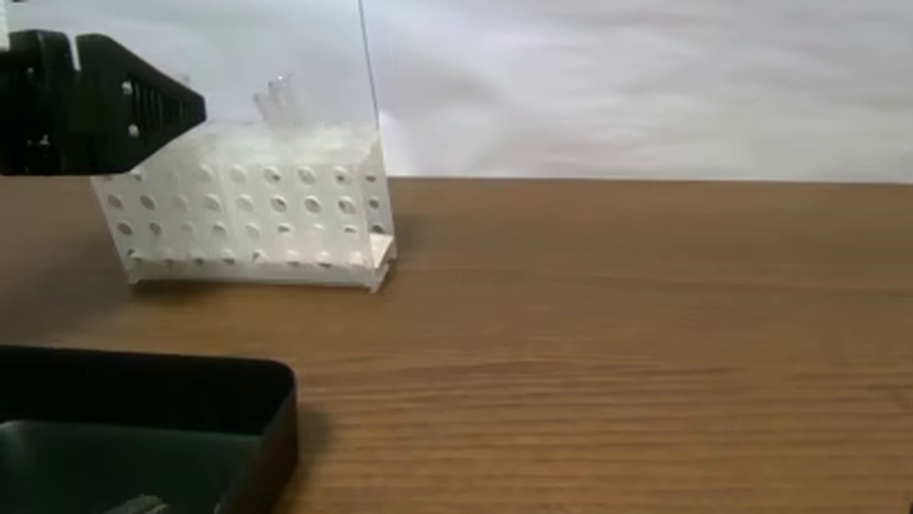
Q1. Were the white perforated rack at column 253, row 206 exchanged with an item placed at the very middle of the picture, in which direction, left or right, would the white perforated rack at column 253, row 206 be carried?
A. right
B. left
A1. A

Q2. To make the centring error on the white perforated rack at column 253, row 206 worse, should the camera be rotated right or left?
A. right
B. left
A2. A

Q3. Drag the black plastic tray at column 28, row 436 horizontally toward the nearest side edge of the frame. Which of its sides is at the back, right or left?
A. right
B. left
A3. A

